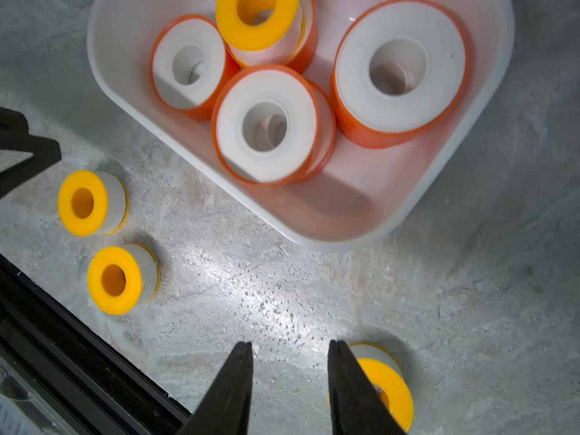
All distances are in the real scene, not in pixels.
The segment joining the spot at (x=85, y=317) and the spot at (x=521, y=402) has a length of 39 cm.
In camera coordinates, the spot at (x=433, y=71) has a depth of 13 cm.
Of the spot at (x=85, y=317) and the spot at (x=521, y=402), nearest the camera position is the spot at (x=521, y=402).
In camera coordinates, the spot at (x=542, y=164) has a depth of 17 cm.
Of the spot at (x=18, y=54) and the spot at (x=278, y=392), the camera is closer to the spot at (x=278, y=392).
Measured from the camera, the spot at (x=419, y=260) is 19 cm away.
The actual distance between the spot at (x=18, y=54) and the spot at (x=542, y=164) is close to 50 cm.
